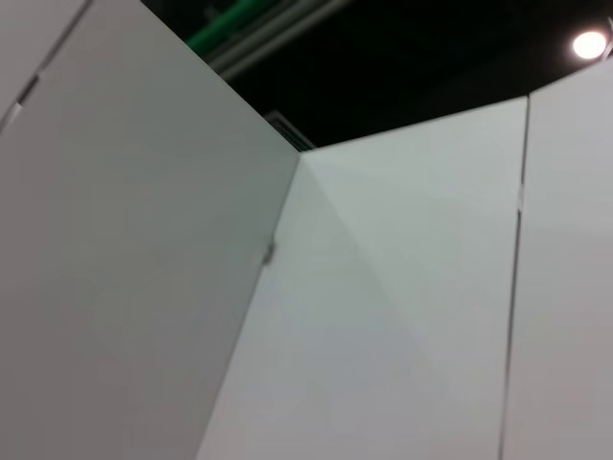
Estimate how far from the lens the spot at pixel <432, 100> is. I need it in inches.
About 104 in

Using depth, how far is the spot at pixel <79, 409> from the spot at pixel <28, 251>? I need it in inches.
About 7 in

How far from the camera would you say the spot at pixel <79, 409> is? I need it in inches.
About 26 in

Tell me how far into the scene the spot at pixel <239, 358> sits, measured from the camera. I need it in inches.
About 33 in

